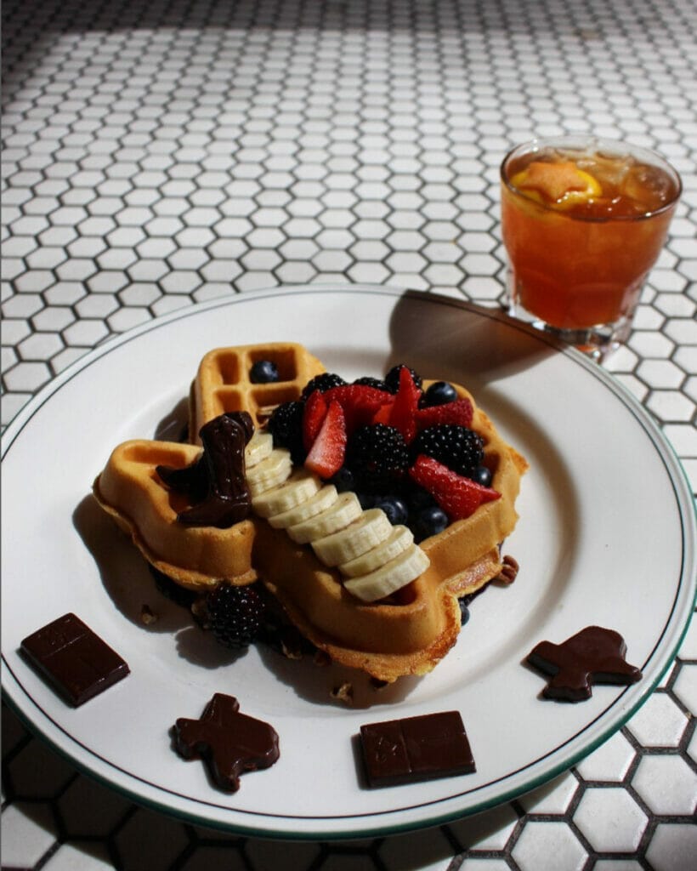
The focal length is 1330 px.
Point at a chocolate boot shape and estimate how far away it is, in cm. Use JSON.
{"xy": [223, 473], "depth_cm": 49.9}
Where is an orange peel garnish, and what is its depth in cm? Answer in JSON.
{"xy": [557, 184], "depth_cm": 60.8}
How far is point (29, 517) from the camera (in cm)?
52.6
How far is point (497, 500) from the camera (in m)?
0.52
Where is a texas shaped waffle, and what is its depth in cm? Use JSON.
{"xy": [295, 563], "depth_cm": 50.3}
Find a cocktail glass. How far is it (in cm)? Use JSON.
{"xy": [584, 234], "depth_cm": 59.7}
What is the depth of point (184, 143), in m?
0.81
